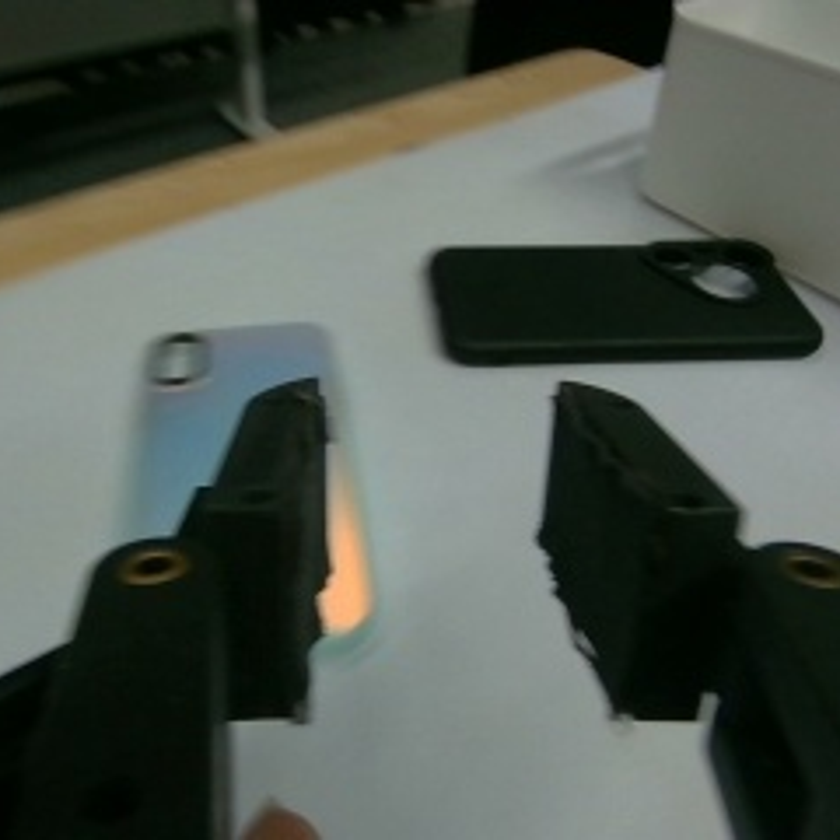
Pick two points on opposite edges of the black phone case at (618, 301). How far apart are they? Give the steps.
Real span ≈ 15.9 cm
Endpoints: (439, 305), (796, 298)
Span in pixels = √((796 − 439)² + (305 − 298)²) = 357 px
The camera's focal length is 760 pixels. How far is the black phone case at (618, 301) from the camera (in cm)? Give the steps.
Distance from the camera = focal length × real span ÷ span in pixels = 760 × 15.9 ÷ 357 = 33.8 cm
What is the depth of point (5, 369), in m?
0.303
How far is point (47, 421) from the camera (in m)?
0.283
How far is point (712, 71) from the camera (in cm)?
34.5
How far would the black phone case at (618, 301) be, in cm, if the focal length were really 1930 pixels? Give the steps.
Distance from the camera = focal length × real span ÷ span in pixels = 1930 × 15.9 ÷ 357 = 86.0 cm
